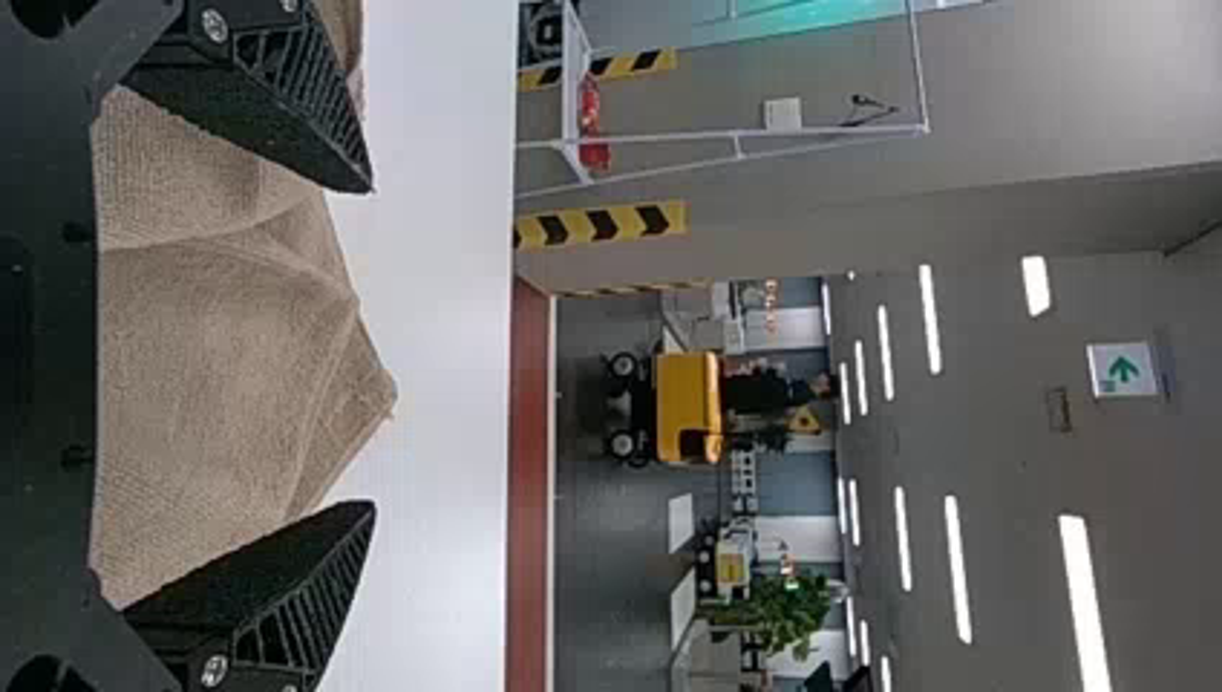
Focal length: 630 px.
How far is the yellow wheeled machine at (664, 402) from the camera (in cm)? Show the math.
Physical size ≈ 71.4 cm
Edges: (664, 356), (664, 462)
Size in pixels = 462 - 356 = 106 px
Distance = focal length × physical size / size in pixels = 630 × 71.4 / 106 = 424.4 cm
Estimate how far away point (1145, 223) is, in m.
2.28
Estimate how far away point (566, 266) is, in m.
2.69
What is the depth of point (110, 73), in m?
0.10
